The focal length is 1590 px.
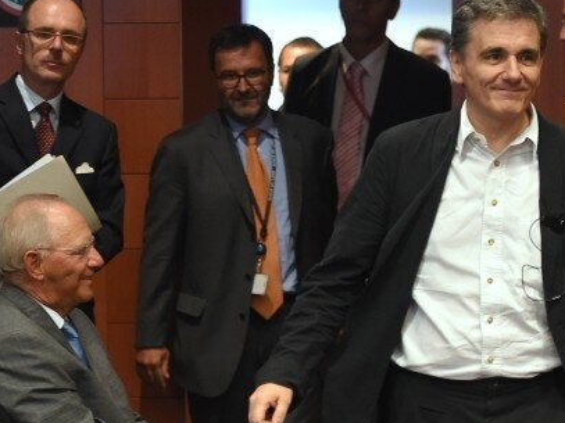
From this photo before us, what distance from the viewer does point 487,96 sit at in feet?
10.7

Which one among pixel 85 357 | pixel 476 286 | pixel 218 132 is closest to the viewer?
pixel 476 286

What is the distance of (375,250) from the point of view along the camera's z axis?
3.34 m

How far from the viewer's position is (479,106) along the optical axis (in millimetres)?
3306

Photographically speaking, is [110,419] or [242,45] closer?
[110,419]

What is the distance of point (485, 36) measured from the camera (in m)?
3.28

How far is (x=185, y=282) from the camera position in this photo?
16.3 feet

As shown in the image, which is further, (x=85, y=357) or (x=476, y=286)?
(x=85, y=357)

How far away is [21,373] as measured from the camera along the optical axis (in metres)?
3.48

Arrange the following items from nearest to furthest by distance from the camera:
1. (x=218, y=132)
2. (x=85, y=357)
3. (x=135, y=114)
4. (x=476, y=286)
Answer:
(x=476, y=286)
(x=85, y=357)
(x=218, y=132)
(x=135, y=114)

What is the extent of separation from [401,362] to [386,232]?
0.90 ft

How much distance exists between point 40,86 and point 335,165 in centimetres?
142

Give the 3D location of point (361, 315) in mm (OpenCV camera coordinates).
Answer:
(165, 218, 3325)

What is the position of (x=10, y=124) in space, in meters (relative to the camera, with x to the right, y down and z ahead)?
(-0.77, -0.25, 4.53)

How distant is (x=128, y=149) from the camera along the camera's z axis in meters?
6.05

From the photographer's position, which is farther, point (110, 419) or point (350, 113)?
point (350, 113)

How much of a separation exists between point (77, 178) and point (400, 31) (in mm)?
4479

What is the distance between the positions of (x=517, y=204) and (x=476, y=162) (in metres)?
0.13

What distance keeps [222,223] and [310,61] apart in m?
1.32

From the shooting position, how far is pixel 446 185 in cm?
329

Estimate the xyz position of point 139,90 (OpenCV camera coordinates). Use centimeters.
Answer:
(-54, -46, 604)

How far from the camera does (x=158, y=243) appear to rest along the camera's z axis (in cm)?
494

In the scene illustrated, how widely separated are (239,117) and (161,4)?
1.15m
